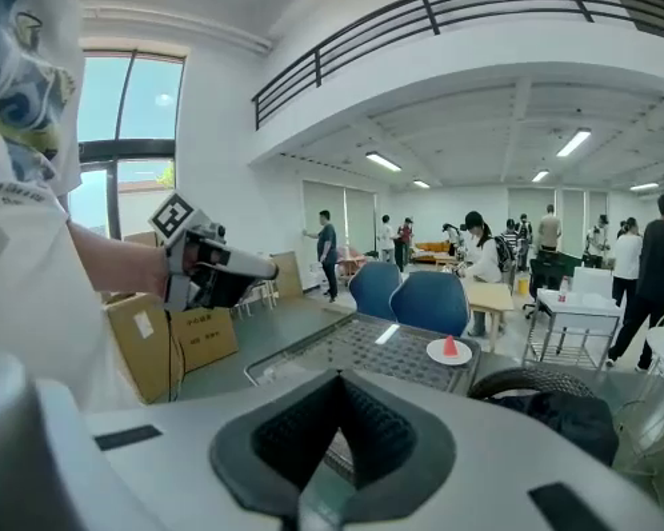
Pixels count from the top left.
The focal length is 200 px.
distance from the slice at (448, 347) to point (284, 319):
8.1 ft.
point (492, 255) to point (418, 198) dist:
16.1 ft.
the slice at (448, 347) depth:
1.9 ft.
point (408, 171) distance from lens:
16.9 ft.
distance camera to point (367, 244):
21.1 ft.
